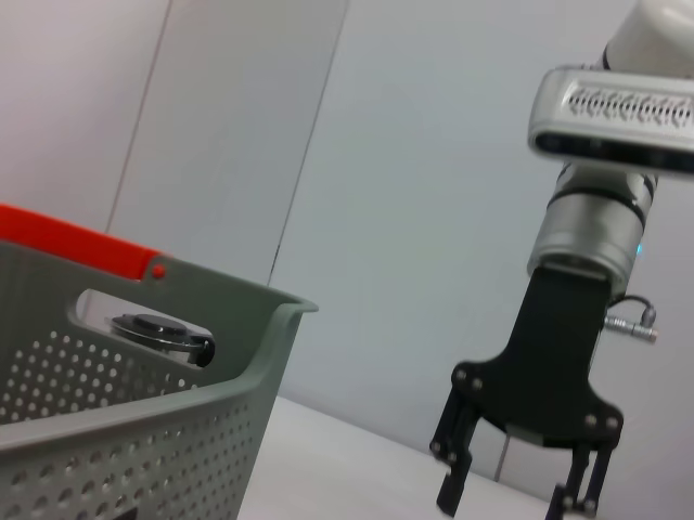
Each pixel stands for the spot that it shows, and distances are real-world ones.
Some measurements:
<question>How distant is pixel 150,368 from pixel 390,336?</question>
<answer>Straight line: 52 centimeters.</answer>
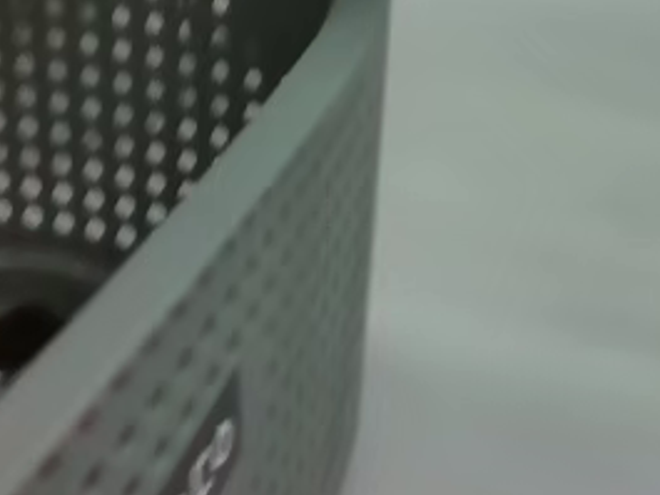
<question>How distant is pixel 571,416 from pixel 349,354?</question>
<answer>Straight line: 10 centimeters.</answer>
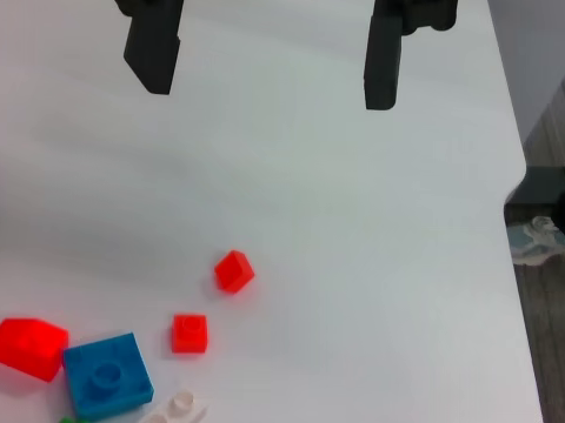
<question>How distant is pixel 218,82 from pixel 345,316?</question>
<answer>Straight line: 21 centimeters.</answer>
